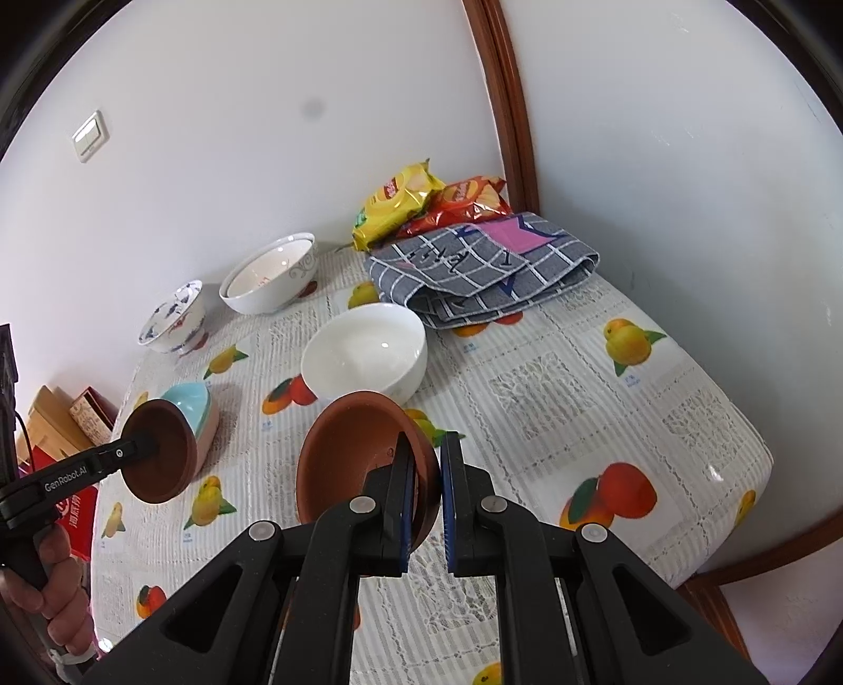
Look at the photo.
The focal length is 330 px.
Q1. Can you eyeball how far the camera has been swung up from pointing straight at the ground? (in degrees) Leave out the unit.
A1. 47

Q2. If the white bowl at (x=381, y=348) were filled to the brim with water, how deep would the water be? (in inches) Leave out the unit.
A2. 1.9

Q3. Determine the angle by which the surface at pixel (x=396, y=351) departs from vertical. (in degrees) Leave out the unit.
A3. 41

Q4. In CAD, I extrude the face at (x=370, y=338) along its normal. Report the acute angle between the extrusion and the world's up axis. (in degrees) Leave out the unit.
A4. 44

